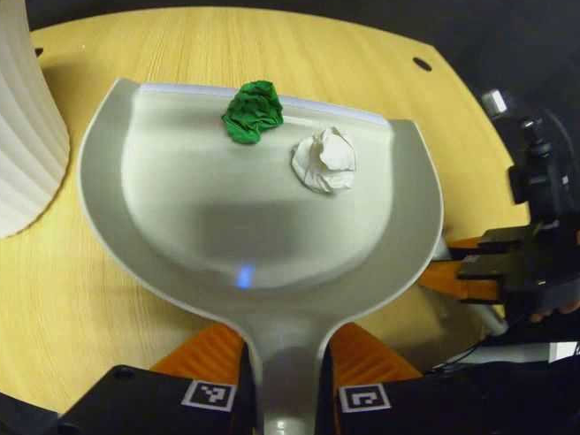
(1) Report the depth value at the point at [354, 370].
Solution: The camera is 0.087 metres from the point at [354, 370].
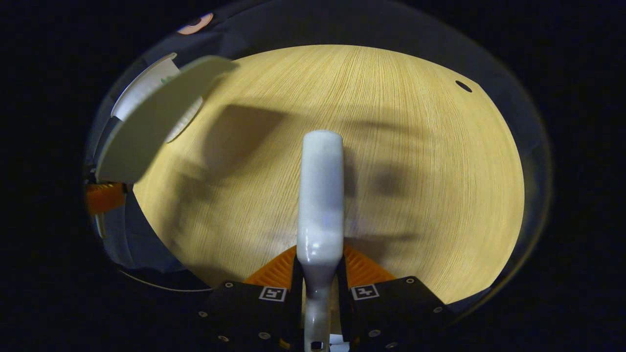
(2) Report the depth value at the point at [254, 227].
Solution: The camera is 0.166 metres from the point at [254, 227].
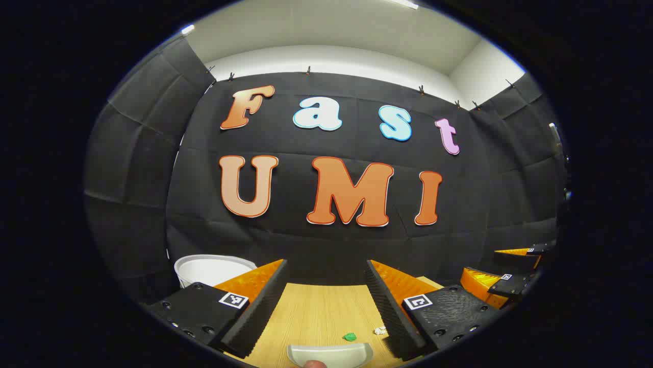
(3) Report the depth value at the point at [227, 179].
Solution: The camera is 0.539 metres from the point at [227, 179].
